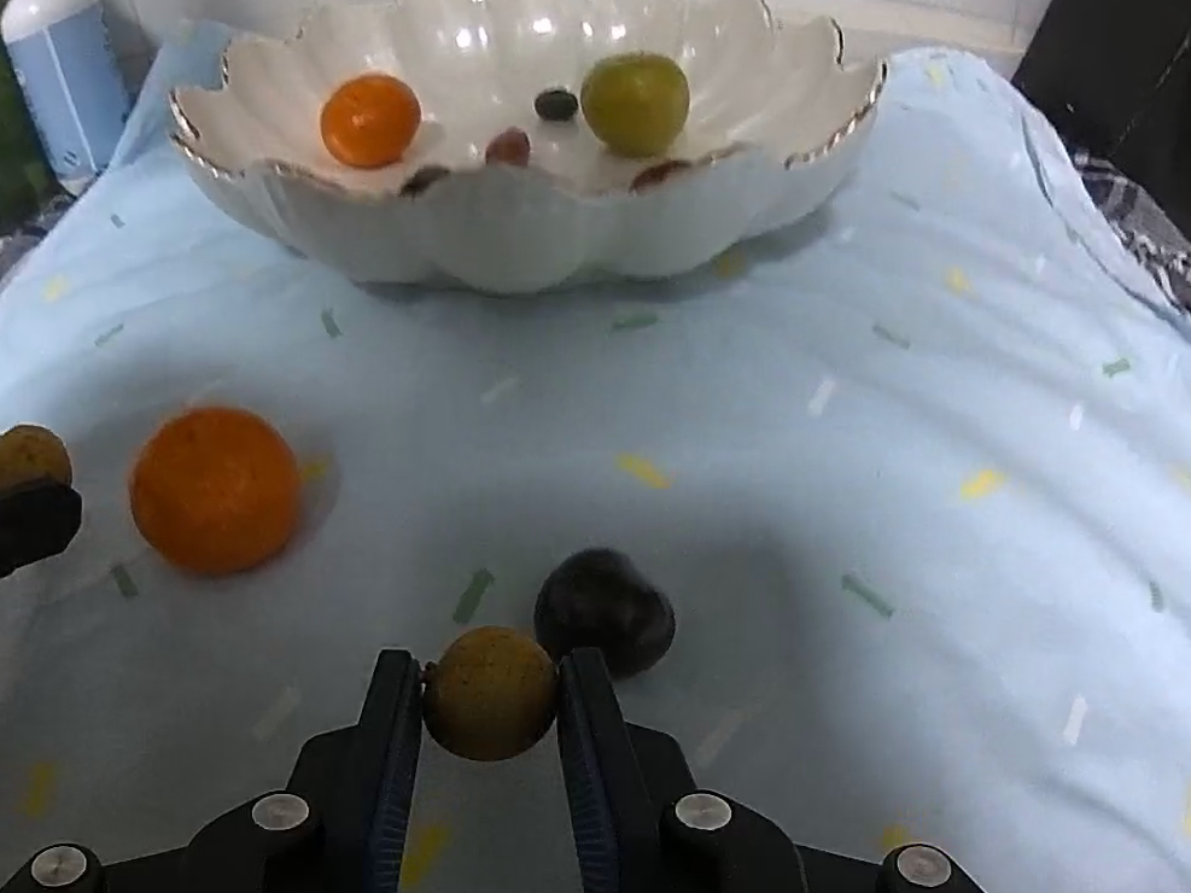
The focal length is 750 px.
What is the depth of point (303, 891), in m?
0.066
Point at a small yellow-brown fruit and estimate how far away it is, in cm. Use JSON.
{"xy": [494, 682], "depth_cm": 11.0}
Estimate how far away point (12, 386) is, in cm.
24.6
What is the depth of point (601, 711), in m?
0.096
